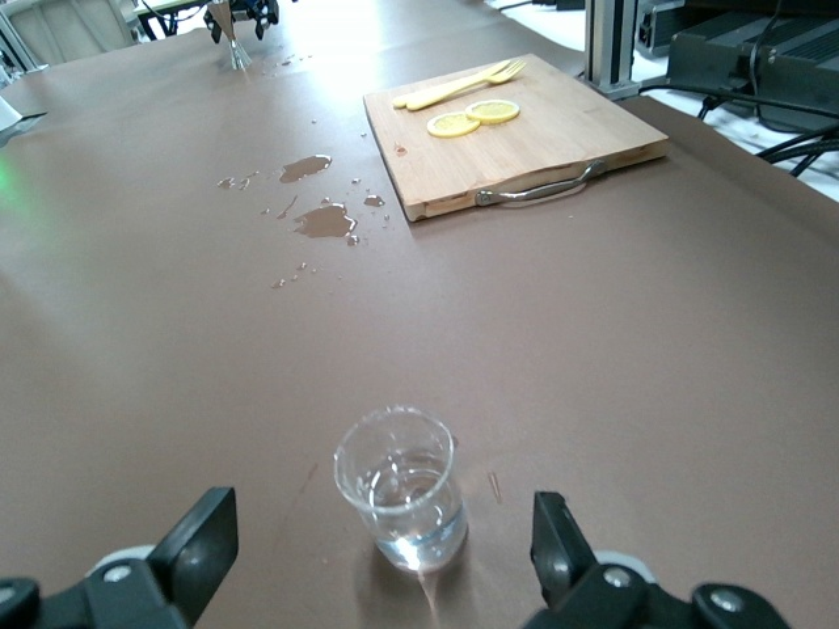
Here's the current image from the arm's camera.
Operator: fingertips—the cup distance? [millimetres]
Robot: 101
